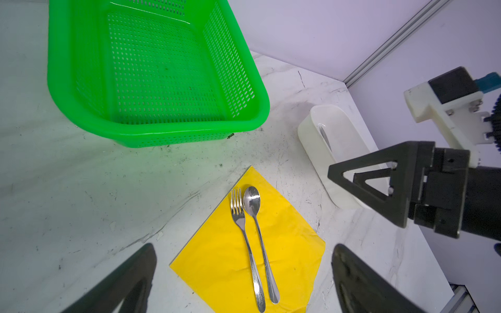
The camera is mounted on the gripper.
**For the yellow napkin at (211, 264) to reach the fork at (235, 201), which vertical direction in the image does it need to move?**
up

**In what sideways direction, relative to this photo, does the yellow napkin at (211, 264) have to be moved to line up with the gripper?**
right

**Could you work out how the spoon at (251, 196) must move to reach the yellow napkin at (211, 264), in terms of the camera's left/right, up/down and forward/back? In inches, please.**
left 2.2 inches, down 3.0 inches, back 2.2 inches

